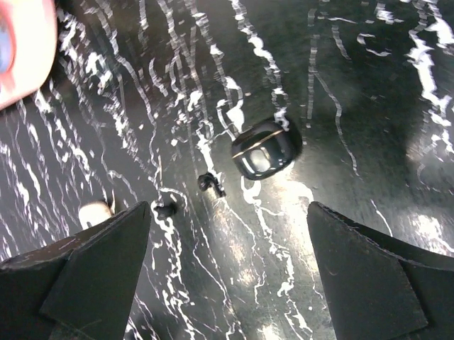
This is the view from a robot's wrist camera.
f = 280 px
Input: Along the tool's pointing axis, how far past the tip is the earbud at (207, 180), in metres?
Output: 0.09
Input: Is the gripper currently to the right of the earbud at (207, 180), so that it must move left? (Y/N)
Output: Y
